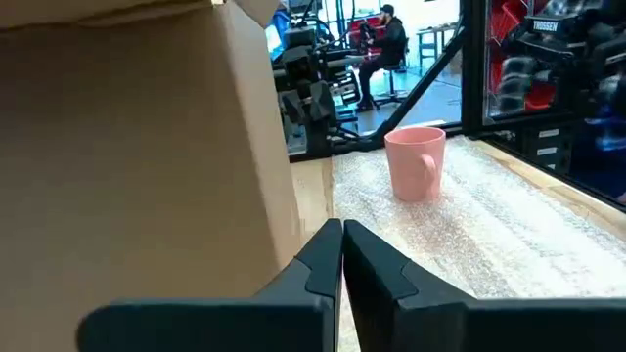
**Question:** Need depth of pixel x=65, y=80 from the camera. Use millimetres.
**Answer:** 156 millimetres

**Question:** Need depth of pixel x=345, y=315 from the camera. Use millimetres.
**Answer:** 283 millimetres

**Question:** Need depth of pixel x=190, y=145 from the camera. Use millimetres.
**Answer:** 175 millimetres

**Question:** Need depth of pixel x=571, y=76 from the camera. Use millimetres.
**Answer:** 621 millimetres

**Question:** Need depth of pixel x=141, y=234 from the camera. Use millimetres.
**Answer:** 185 millimetres

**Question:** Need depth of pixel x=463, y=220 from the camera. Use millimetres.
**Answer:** 390 millimetres

